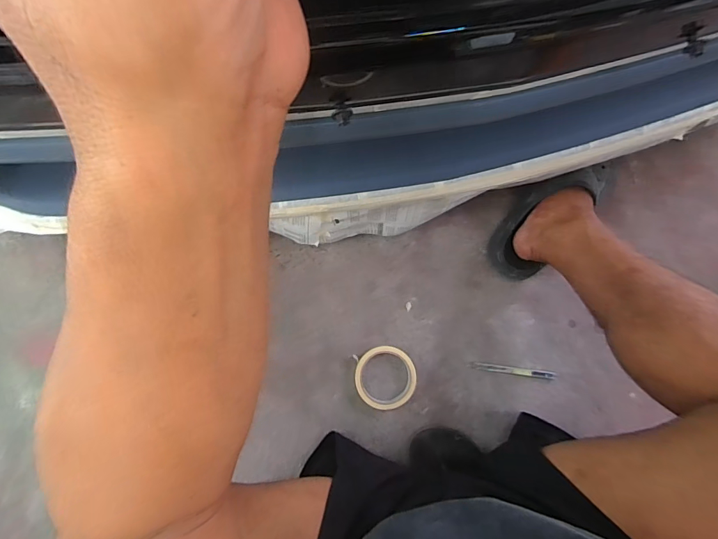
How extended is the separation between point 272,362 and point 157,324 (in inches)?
21.33

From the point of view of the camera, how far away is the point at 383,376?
2.145 feet

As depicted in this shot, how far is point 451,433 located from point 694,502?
12.23 inches

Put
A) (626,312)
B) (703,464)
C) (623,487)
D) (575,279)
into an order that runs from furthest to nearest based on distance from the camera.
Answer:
(575,279) > (626,312) > (623,487) > (703,464)

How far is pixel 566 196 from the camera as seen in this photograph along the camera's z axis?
1.942 ft

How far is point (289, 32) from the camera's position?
0.104m

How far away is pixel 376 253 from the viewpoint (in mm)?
684

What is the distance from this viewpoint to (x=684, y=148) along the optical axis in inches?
28.20

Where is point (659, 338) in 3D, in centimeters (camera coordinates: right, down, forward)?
(33.0, 7.6, 44.1)

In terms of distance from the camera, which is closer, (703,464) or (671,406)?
(703,464)

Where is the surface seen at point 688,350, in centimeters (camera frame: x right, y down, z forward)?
(34.4, 8.5, 42.0)

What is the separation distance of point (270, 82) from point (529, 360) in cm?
66.6

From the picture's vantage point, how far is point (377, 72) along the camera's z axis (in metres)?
0.612

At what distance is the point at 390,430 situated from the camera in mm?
642

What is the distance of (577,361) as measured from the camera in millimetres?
661

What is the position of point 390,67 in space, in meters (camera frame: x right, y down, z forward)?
(0.047, -0.304, 0.606)

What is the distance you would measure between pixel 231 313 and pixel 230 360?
0.080 ft

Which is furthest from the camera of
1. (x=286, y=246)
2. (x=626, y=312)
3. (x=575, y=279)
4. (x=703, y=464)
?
(x=286, y=246)

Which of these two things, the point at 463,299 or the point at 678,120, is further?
the point at 463,299

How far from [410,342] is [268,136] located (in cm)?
58.0

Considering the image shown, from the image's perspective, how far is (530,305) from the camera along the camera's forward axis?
2.208ft

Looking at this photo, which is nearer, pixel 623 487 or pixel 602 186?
pixel 623 487

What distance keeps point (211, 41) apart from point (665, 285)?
55.4 centimetres
